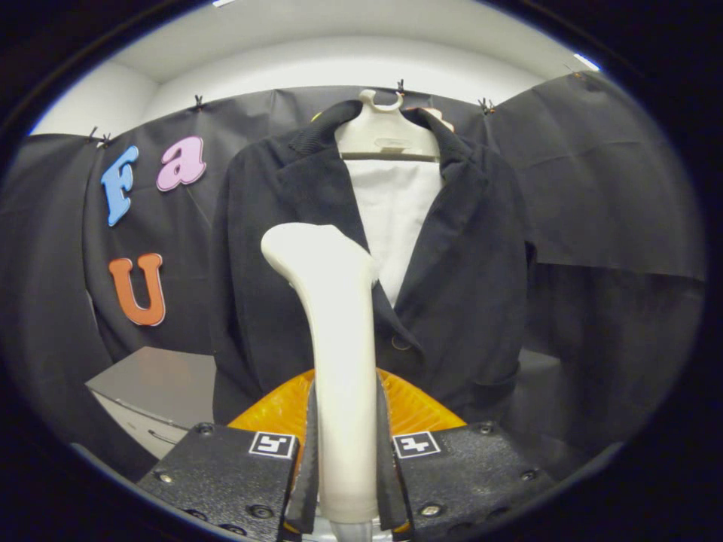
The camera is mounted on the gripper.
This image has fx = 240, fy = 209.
Okay, the dark jacket at pixel 464,285 versus pixel 532,310: which one's closer to the camera?
=> Checking the dark jacket at pixel 464,285 against pixel 532,310, the one with less depth is the dark jacket at pixel 464,285.
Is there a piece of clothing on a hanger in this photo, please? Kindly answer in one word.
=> Yes
What is the depth value of pixel 395,289?
=> Seen from the camera, pixel 395,289 lies at a depth of 239 mm.
At what distance from the camera does pixel 214,369 appear?
=> The picture puts pixel 214,369 at a depth of 423 mm.
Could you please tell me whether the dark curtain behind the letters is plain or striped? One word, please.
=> Plain
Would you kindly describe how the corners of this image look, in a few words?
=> Very dark, nearly black
Is the separation between pixel 480,376 and the camera under 600 mm?
=> Yes.
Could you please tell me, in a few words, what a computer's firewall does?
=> Filters network traffic
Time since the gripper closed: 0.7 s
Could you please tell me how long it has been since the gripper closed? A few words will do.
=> 0.7 s
